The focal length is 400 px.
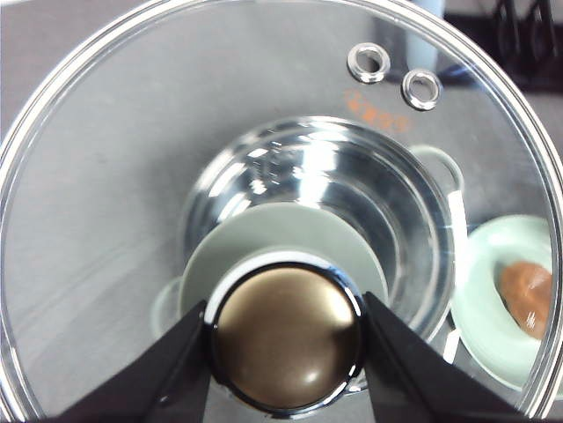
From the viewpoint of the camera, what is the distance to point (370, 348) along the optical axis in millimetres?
100

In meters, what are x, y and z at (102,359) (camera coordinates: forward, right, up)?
(0.444, -0.210, -0.164)

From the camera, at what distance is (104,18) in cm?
58.6

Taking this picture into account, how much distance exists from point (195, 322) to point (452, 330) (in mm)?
434

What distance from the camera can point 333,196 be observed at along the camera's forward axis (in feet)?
1.461

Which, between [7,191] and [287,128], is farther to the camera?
[287,128]

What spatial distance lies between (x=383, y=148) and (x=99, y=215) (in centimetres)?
34.9

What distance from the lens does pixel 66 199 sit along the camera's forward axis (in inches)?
19.62

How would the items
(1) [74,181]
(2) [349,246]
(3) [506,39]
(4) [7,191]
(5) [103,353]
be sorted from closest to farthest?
1. (2) [349,246]
2. (4) [7,191]
3. (5) [103,353]
4. (1) [74,181]
5. (3) [506,39]

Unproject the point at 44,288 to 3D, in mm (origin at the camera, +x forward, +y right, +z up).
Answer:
(465, -288, -90)

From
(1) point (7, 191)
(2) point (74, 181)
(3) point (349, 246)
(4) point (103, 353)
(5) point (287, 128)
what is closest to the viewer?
(3) point (349, 246)

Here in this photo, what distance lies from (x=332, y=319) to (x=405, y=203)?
1.039 feet

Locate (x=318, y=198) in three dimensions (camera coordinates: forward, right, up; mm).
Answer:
(445, 28, 14)

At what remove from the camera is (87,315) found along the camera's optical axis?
45.8 cm

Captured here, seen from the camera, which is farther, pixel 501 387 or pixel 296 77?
pixel 296 77

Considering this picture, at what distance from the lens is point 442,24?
0.160 meters

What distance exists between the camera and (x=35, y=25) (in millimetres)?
581

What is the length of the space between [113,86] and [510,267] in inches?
22.07

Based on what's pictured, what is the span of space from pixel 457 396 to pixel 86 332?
1.549 feet

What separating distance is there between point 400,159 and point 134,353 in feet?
1.159

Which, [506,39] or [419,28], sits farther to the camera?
[506,39]

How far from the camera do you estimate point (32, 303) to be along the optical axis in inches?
18.10

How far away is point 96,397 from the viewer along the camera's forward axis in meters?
0.073
